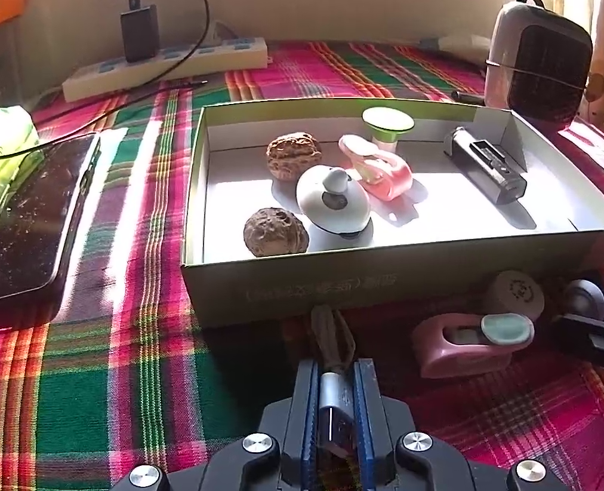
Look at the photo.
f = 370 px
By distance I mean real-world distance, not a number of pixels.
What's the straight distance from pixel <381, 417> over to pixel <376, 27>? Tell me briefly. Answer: Around 605 mm.
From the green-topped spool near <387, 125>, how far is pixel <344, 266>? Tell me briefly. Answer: Roughly 125 mm in a straight line.
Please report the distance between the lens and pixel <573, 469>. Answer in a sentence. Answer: That's 96 mm.
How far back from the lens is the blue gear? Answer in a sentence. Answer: No blue gear in view, so I can't say.
